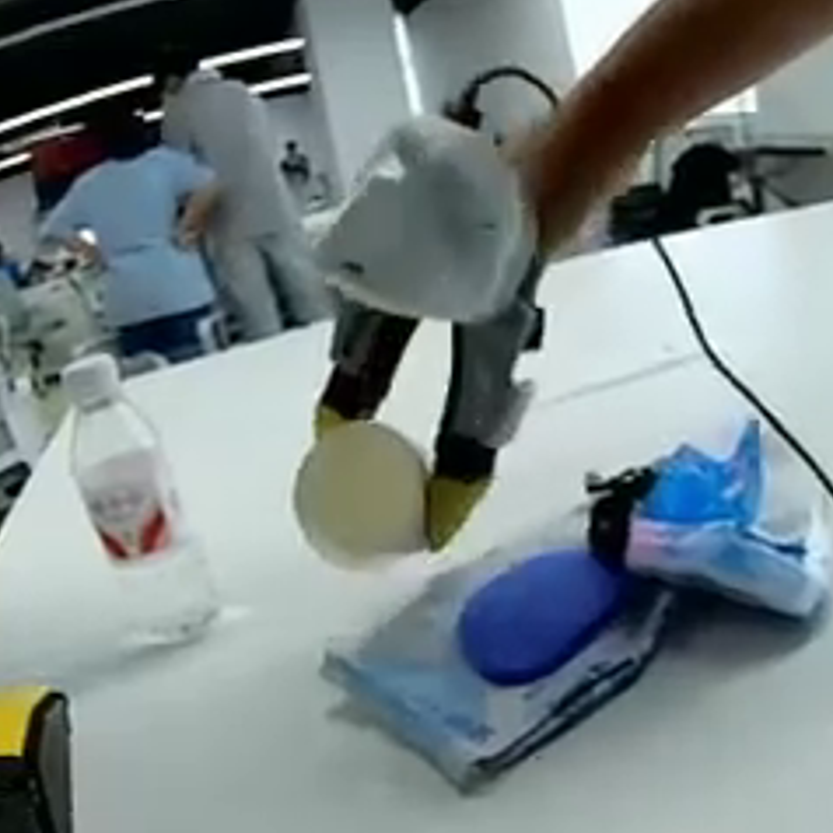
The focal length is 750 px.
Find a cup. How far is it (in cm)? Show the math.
Pixel: (365, 495)
Opposite edges: (360, 421), (360, 565)
Size in pixels = 565 - 421 = 144 px
Actual size: about 6.9 cm
Depth = focal length * actual size / size in pixels = 750 * 6.9 / 144 = 35.9 cm
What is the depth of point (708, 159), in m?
2.662
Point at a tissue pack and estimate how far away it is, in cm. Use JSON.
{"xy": [719, 523], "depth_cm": 33.1}
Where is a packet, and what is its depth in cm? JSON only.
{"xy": [460, 680], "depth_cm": 33.6}
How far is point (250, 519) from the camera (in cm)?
57.1
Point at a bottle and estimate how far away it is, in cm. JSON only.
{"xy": [134, 505], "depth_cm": 39.0}
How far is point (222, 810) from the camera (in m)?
0.285
